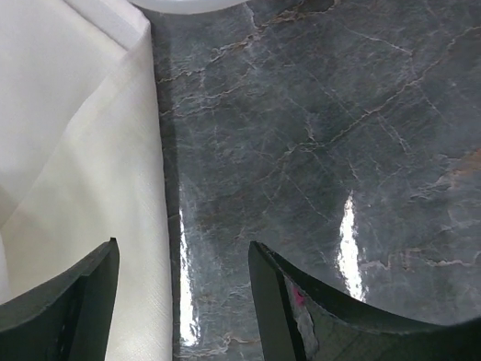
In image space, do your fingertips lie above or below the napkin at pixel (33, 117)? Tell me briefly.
In the image, the fingertips are below the napkin at pixel (33, 117).
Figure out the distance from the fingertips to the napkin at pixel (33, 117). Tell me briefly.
The straight-line distance between the gripper tips and the napkin at pixel (33, 117) is 14.1 centimeters.
